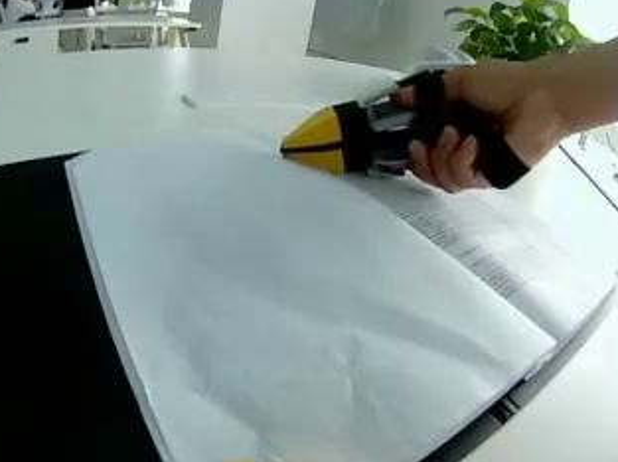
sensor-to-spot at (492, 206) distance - 339 mm.
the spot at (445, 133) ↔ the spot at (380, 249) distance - 114 mm.
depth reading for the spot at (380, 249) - 236 mm.
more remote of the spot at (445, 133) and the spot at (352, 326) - The spot at (445, 133).
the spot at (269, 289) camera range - 193 mm.
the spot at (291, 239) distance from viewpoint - 231 mm.
